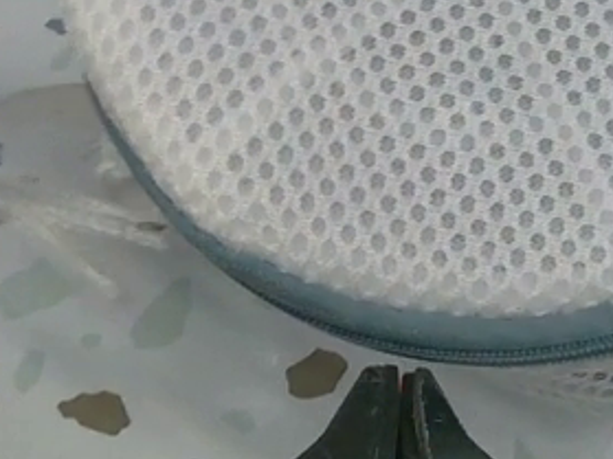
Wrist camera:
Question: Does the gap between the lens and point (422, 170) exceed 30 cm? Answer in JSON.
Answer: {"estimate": false}

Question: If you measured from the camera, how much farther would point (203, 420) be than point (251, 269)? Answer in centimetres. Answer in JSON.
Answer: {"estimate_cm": 9.1}

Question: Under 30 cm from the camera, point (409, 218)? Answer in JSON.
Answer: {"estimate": true}

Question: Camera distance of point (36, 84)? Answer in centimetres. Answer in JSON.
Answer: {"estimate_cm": 27.2}

